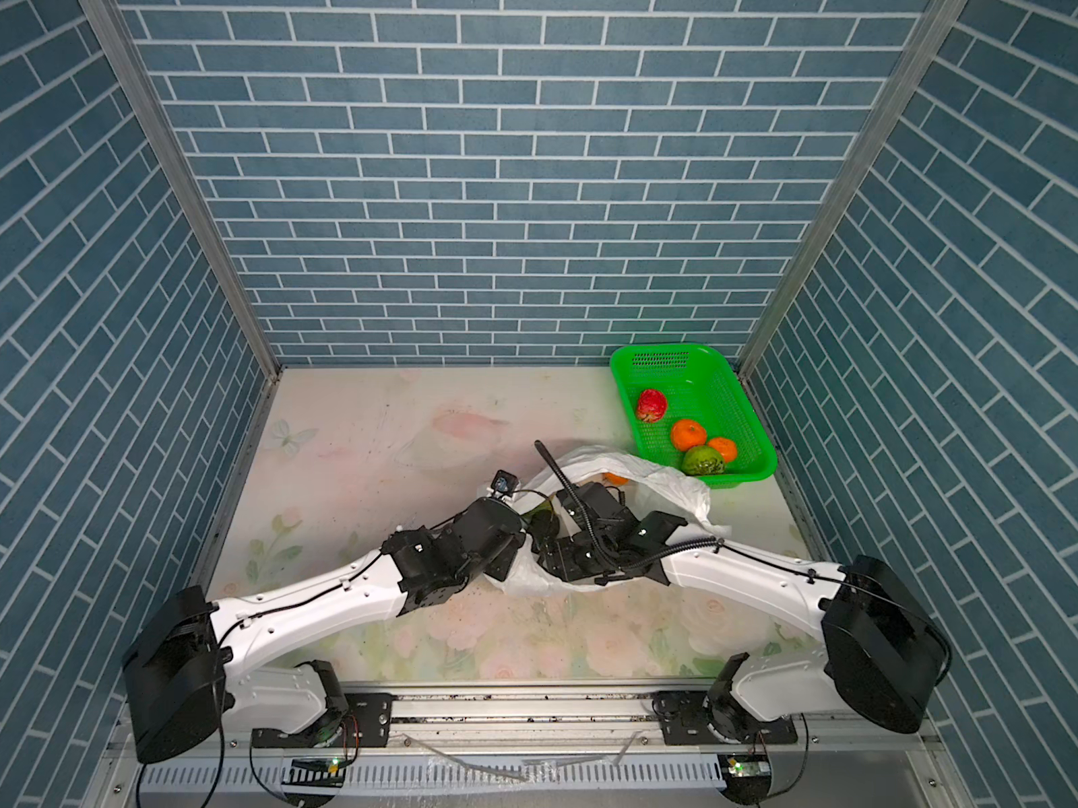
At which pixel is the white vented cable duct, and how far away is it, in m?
(537, 775), 0.713 m
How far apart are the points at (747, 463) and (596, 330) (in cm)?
44.1
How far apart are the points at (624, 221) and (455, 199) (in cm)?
33.7
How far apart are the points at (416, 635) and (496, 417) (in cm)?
50.4
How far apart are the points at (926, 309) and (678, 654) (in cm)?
66.4
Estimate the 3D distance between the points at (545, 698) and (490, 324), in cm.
77.6
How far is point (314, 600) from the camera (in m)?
0.477
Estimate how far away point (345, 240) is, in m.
1.007
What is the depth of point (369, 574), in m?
0.519
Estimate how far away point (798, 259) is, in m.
1.032
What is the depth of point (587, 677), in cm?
80.2
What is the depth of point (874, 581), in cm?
45.5
